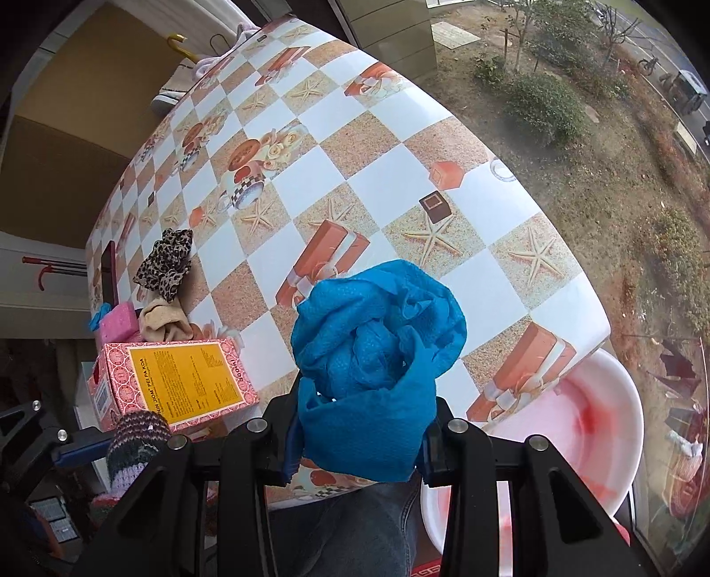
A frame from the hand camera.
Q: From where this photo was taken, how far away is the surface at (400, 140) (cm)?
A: ~22.6 centimeters
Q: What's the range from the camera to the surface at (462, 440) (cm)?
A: ~7.0 centimeters
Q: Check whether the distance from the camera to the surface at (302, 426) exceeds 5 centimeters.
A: yep
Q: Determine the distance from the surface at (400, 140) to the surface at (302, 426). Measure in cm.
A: ~25.0 centimeters
